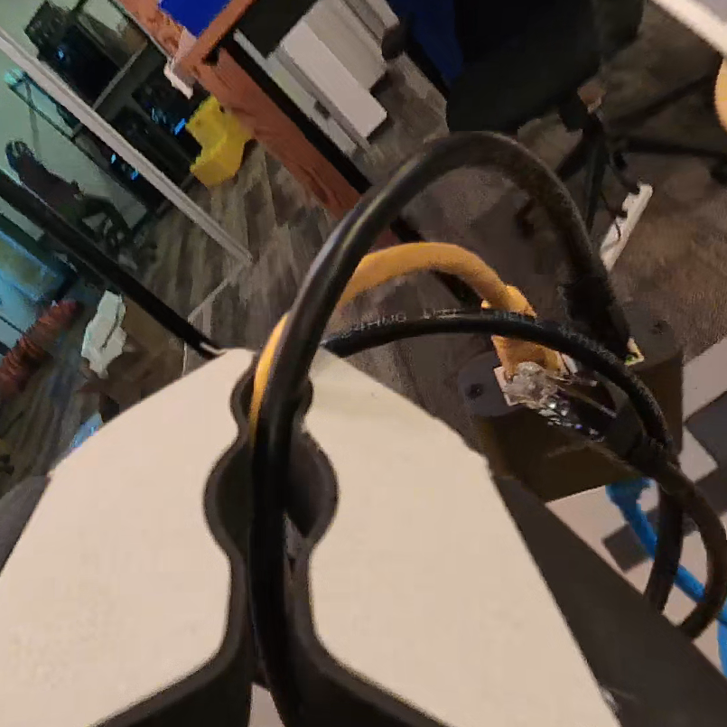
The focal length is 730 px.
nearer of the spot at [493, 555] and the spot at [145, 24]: The spot at [493, 555].
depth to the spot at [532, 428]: 0.183 m.
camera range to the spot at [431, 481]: 0.094 m.
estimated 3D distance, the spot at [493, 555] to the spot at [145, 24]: 2.822 m.
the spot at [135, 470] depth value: 0.091 m.
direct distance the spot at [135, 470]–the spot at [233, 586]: 0.024 m.
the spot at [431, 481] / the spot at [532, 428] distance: 0.094 m.
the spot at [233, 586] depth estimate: 0.076 m.
